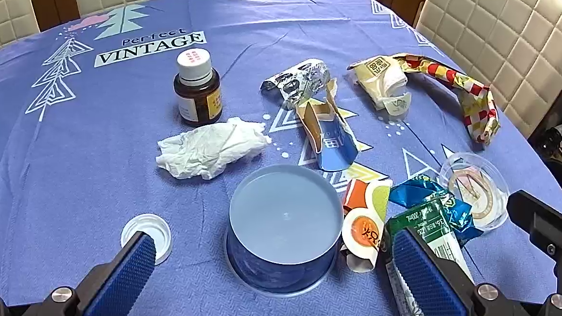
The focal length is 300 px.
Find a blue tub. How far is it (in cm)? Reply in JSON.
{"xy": [284, 223], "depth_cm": 17.4}
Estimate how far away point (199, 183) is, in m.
0.243
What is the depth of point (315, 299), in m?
0.185
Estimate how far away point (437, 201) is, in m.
0.194
